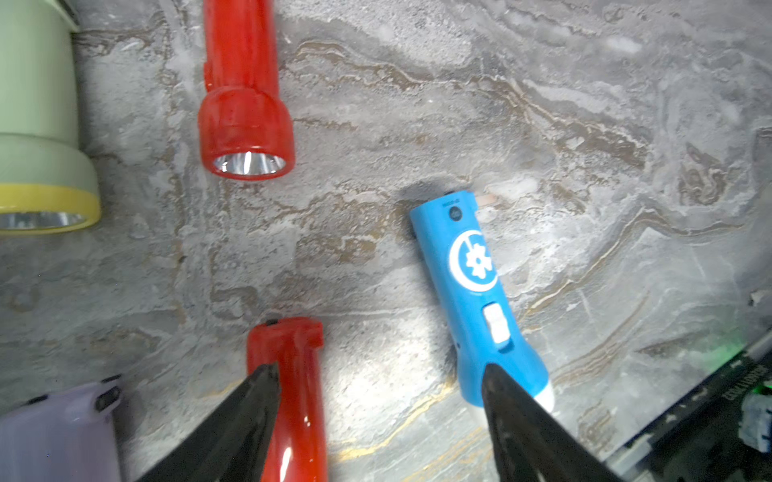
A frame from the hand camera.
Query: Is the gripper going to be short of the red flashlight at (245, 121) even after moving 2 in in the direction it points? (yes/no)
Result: yes
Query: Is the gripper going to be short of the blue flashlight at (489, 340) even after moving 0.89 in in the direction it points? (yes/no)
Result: yes
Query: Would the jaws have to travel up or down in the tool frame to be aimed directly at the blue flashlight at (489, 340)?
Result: Move down.
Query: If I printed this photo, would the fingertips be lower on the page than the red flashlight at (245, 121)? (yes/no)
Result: Yes.
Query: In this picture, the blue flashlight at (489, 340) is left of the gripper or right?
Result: Right, as far as I can tell.
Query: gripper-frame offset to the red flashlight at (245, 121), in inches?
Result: Go 2.5 in left, 2.9 in up and 2.8 in forward.
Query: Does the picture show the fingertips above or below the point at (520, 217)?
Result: In the picture, the fingertips are below the point at (520, 217).
